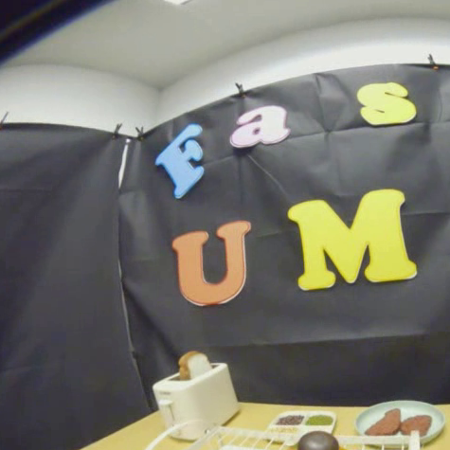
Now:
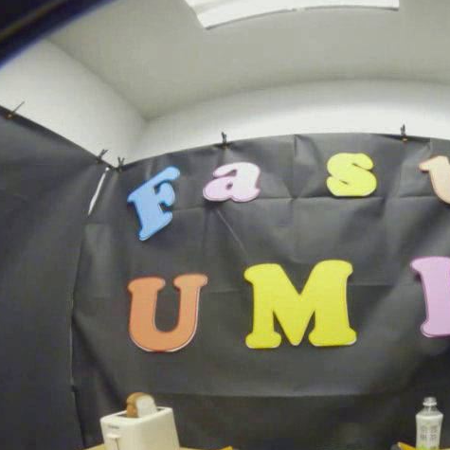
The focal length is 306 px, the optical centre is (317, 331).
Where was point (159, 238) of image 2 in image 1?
[195, 193]
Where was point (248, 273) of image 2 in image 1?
[292, 212]
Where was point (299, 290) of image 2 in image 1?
[349, 224]
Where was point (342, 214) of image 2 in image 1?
[384, 143]
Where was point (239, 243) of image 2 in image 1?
[277, 185]
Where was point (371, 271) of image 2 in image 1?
[426, 198]
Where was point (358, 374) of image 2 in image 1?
[422, 311]
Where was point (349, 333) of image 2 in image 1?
[408, 266]
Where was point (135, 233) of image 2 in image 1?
[169, 193]
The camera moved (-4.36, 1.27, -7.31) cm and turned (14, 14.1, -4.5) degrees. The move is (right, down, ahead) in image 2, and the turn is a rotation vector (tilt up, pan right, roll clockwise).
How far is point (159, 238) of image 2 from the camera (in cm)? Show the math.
Same point in image 1: (195, 193)
Lens distortion: too large to triangulate
Estimated depth ≈ 101.7 cm
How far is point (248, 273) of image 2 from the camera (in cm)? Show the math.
Same point in image 1: (292, 212)
Lens distortion: too large to triangulate
Estimated depth ≈ 99.8 cm
